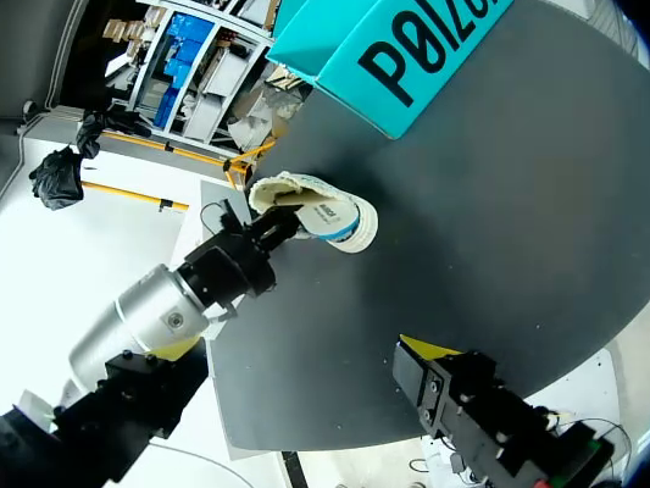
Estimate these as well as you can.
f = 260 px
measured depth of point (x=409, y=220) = 12 inches.
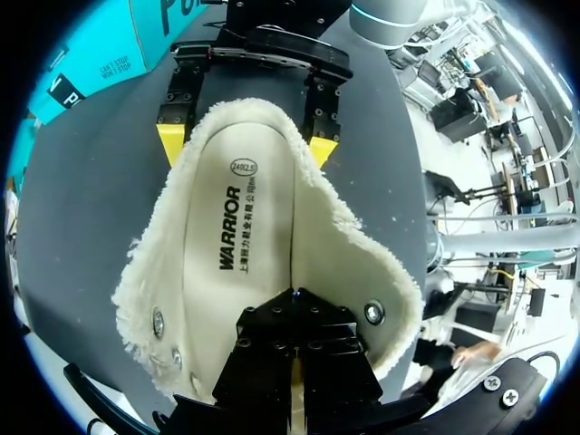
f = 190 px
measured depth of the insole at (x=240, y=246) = 4 inches.
